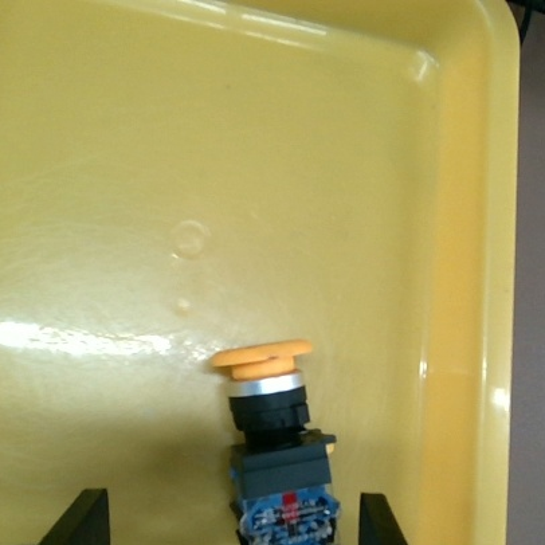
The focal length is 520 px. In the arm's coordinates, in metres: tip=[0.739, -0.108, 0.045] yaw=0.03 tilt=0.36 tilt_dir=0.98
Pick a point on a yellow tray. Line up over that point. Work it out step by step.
Yellow tray: pixel (81, 203)
Where the gripper would land: (220, 493)
Gap right in the picture ~ -0.058 m
Gap up in the picture ~ 0.116 m
Picture right, in the arm's axes = (cos(yaw), sin(yaw)) = (cos(0.03), sin(0.03)) = (1.000, 0.030)
Picture up, in the arm's axes = (-sin(yaw), cos(yaw)) = (-0.030, 1.000)
Move = gap right * picture right + gap up * picture up = -0.058 * (1.000, 0.030) + 0.116 * (-0.030, 1.000) = (-0.061, 0.114) m
New position = tip + move = (0.739, -0.108) + (-0.061, 0.114) = (0.678, 0.006) m
Distance to move = sqrt((-0.061)**2 + 0.114**2) = 0.129 m
Lined up before the move (within 0.02 m)? 0.129 >= 0.02, so no
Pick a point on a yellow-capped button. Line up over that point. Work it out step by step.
Yellow-capped button: pixel (277, 463)
Where the gripper would land: (220, 493)
Gap right in the picture ~ 0.016 m
Gap up in the picture ~ 0.014 m
Picture right, in the arm's axes = (cos(yaw), sin(yaw)) = (cos(0.03), sin(0.03)) = (1.000, 0.030)
Picture up, in the arm's axes = (-sin(yaw), cos(yaw)) = (-0.030, 1.000)
Move = gap right * picture right + gap up * picture up = 0.016 * (1.000, 0.030) + 0.014 * (-0.030, 1.000) = (0.016, 0.014) m
New position = tip + move = (0.739, -0.108) + (0.016, 0.014) = (0.755, -0.094) m
Distance to move = sqrt(0.016**2 + 0.014**2) = 0.021 m
Lined up before the move (within 0.02 m)? 0.021 >= 0.02, so no
